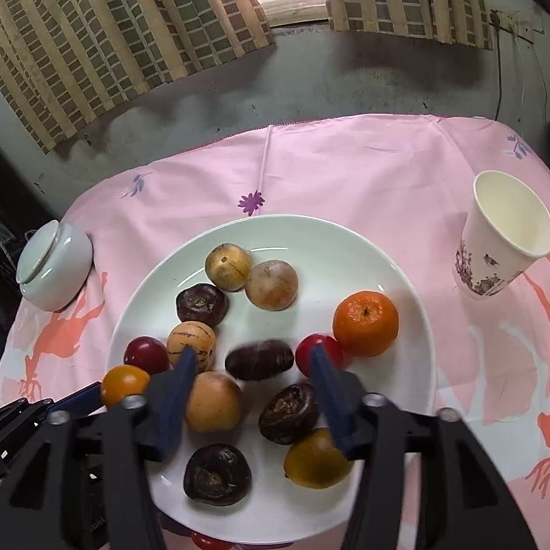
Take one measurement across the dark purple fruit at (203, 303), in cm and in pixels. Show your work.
Real span ≈ 4.5 cm
Opposite edges: (176, 298), (227, 308)
Apparent span = sqrt((227 - 176)^2 + (308 - 298)^2) = 52 px
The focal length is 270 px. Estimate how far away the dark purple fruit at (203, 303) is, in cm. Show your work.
Depth = focal length * real span / apparent span = 270 * 4.5 / 52 = 23.4 cm
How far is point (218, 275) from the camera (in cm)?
21.8
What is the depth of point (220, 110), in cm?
71.7
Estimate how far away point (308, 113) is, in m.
0.706
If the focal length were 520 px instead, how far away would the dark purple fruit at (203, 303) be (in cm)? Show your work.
Depth = focal length * real span / apparent span = 520 * 4.5 / 52 = 45.0 cm
